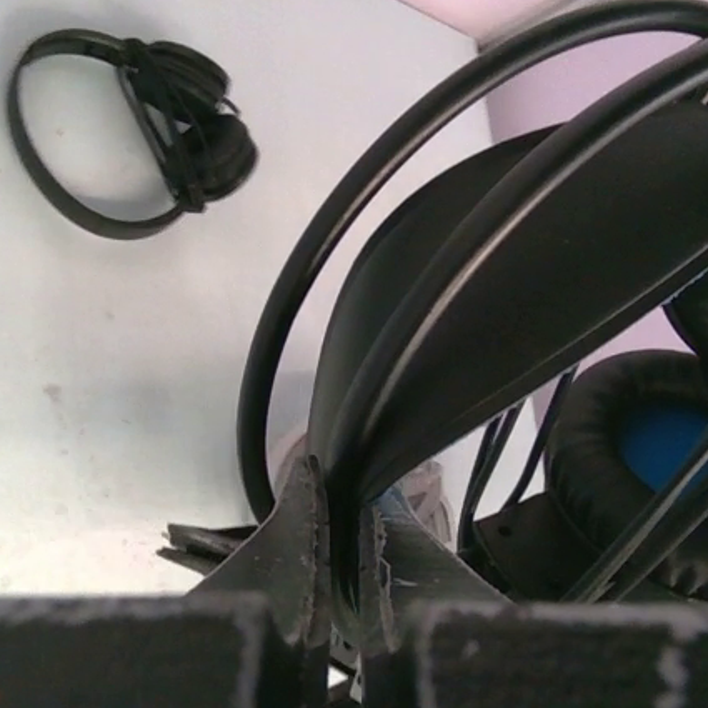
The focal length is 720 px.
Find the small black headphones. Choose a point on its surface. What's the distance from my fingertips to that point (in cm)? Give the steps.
Where the fingertips would meet: pixel (348, 468), depth ≈ 14.9 cm
Small black headphones: pixel (175, 82), depth ≈ 52.4 cm
Ahead = object depth − fingertip depth = 52.4 − 14.9 = 37.5 cm
Right of the fingertips ≈ -13.3 cm
Down from the fingertips ≈ -23.9 cm
Distance = √(ahead² + right² + down²) = √(37.5² + (-13.3)² + (-23.9)²) = 46.4 cm
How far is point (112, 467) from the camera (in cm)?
50.5
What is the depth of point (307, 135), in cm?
69.1
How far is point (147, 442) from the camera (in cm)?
52.5
